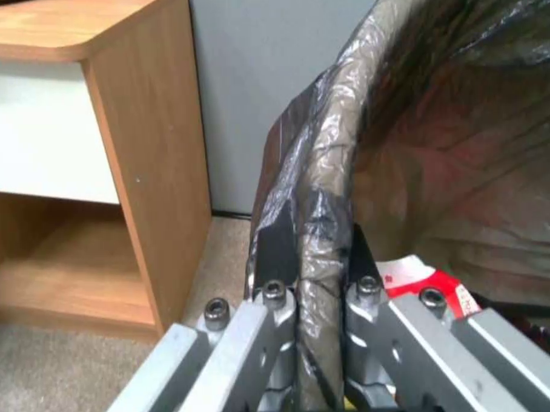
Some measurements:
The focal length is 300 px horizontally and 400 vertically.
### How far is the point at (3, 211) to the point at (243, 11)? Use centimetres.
57.4

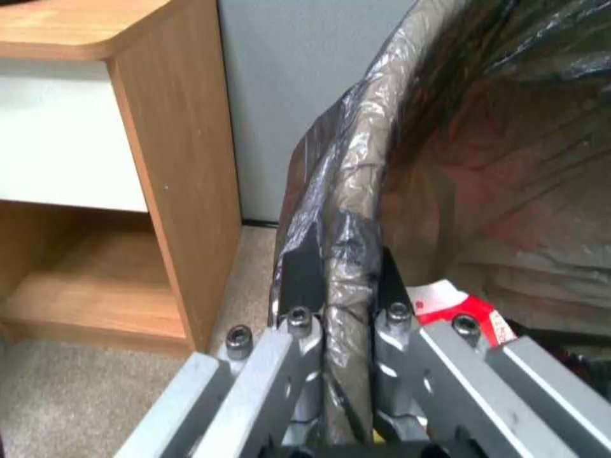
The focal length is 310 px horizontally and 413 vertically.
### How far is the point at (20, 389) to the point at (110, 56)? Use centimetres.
52.2

